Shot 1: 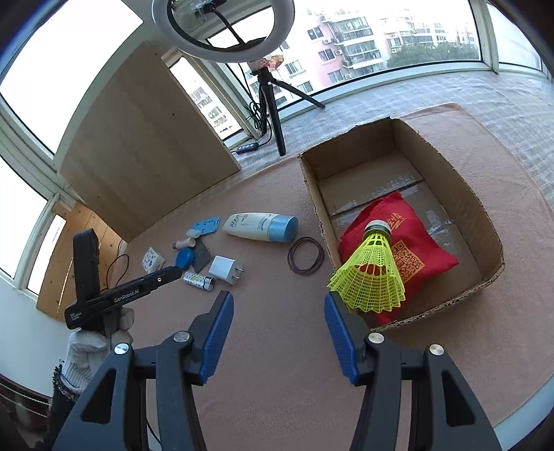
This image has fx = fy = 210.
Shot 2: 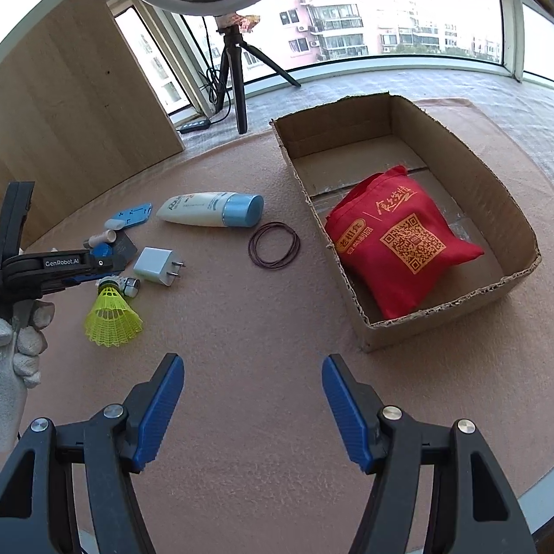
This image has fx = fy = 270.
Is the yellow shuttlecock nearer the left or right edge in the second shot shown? left
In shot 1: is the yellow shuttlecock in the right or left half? right
